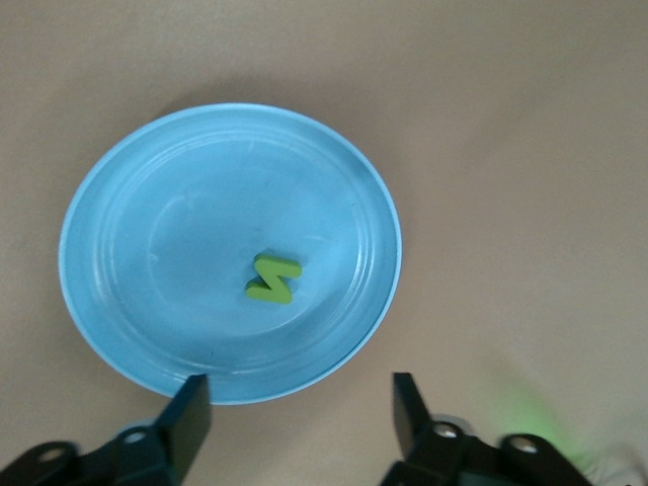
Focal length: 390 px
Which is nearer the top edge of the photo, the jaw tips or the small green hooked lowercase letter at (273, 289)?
the small green hooked lowercase letter at (273, 289)
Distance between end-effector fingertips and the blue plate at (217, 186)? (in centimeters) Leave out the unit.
12.5
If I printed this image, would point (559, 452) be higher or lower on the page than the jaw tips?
lower
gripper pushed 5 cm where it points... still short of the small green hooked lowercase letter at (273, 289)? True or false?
true
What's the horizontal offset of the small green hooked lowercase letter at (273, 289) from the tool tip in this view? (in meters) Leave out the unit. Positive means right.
-0.022
